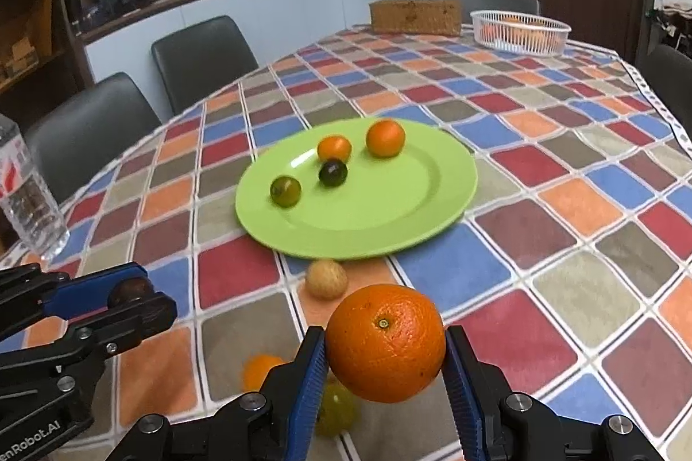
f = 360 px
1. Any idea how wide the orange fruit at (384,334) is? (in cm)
3.7 centimeters
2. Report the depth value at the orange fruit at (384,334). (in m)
0.100 meters
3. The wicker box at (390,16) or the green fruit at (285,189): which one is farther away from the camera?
the wicker box
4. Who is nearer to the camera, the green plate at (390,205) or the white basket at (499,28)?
the green plate
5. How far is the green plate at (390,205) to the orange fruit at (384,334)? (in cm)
20.8 centimeters
